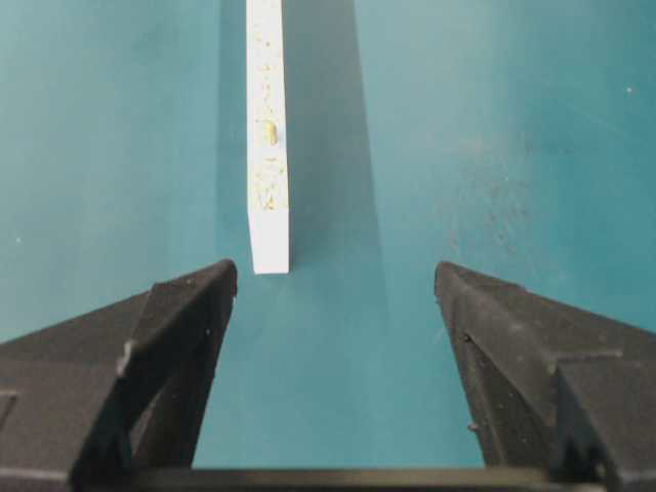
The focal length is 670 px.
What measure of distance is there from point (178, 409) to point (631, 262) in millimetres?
245

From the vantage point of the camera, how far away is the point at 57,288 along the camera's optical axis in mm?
288

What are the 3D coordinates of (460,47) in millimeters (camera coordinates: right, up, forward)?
(75, 114, 368)

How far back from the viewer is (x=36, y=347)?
0.322ft

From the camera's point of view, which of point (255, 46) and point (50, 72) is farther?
point (50, 72)

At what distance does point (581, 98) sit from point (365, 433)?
0.701 feet

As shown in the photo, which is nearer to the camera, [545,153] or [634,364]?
[634,364]

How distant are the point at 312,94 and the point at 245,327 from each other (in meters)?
0.14

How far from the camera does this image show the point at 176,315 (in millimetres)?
115

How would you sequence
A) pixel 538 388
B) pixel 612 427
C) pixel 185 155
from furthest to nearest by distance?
pixel 185 155 → pixel 538 388 → pixel 612 427

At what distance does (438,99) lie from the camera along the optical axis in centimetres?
34.8

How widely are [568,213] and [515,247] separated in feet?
0.11

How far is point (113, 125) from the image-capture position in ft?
1.10

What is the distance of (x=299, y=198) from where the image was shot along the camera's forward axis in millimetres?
315

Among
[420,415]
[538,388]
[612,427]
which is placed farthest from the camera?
[420,415]

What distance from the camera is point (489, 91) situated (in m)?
0.35

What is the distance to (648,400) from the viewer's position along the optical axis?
0.262ft

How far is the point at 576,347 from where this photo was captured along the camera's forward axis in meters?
0.10

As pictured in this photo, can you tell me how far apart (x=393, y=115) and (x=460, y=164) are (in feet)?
0.14

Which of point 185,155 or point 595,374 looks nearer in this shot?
point 595,374

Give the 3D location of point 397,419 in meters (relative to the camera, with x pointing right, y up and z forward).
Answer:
(0.029, -0.065, 0.264)

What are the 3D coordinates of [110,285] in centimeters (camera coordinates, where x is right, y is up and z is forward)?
(-9.3, -1.3, 29.0)

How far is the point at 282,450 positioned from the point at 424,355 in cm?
7.0
